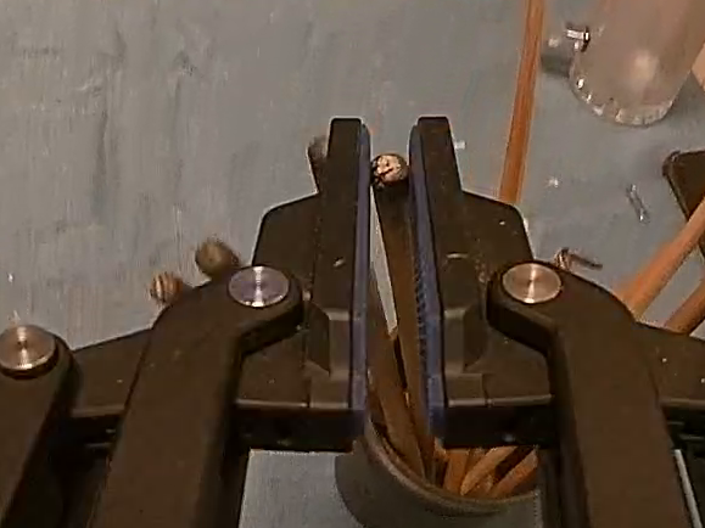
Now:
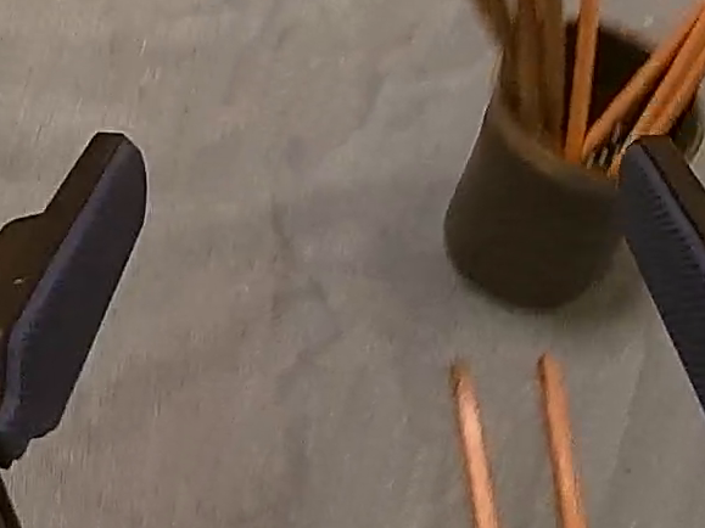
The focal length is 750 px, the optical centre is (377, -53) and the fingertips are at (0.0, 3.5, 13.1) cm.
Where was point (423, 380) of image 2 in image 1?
out of view
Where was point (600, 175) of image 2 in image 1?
[477, 496]
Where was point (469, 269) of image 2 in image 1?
[363, 519]
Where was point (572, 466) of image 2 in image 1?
out of view
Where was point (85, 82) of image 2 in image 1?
out of view
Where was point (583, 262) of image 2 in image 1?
[476, 516]
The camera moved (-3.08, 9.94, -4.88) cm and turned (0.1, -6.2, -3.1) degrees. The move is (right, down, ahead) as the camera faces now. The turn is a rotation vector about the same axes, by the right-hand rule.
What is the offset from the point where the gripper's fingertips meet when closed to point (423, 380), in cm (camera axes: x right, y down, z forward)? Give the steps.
Same point in image 1: out of view, so can't triangulate
Depth ≈ 25.0 cm
Right of the camera ≈ 1.8 cm
Down from the camera ≈ 16.4 cm
From the fingertips = (right, down, depth) - fingertips = (1.8, 16.4, 25.0) - (0.0, 3.5, 13.1) = (1.8, 12.9, 11.9) cm
Between the fingers? no
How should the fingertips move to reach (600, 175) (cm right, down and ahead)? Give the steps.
Same point in image 1: (477, 496)
Lens distortion: too large to triangulate
Depth ≈ 23.1 cm
Right of the camera ≈ 7.4 cm
Down from the camera ≈ 7.5 cm
From the fingertips = (right, down, depth) - fingertips = (7.4, 7.5, 23.1) - (0.0, 3.5, 13.1) = (7.4, 4.0, 10.0) cm
Between the fingers? no
